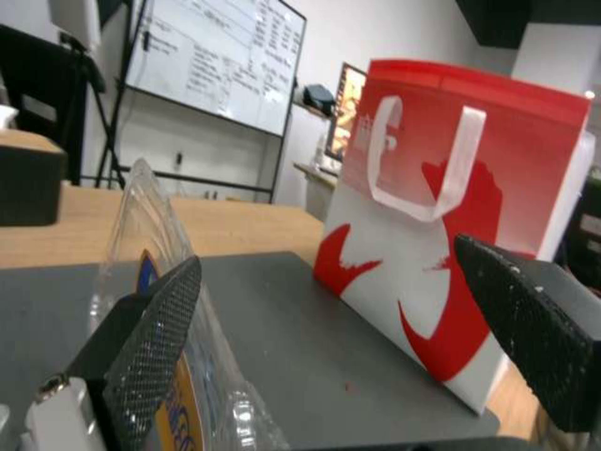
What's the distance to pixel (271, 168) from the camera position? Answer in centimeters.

approx. 366.5 centimeters

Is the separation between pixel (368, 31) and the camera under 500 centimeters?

yes

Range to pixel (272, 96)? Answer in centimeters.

approx. 304.0 centimeters

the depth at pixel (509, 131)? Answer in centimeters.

approx. 32.7 centimeters

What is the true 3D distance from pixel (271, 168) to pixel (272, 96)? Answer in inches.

approx. 30.4 inches

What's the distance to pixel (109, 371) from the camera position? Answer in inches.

approx. 2.6 inches

